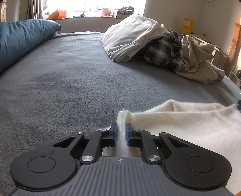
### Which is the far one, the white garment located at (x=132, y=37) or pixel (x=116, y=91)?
The white garment located at (x=132, y=37)

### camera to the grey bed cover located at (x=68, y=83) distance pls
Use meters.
0.245 meters

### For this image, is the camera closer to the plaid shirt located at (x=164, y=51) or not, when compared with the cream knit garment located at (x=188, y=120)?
No

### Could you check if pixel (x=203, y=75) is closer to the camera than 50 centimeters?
Yes

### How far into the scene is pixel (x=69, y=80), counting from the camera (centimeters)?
25.2 centimeters

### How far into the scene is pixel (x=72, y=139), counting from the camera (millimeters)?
85 millimeters

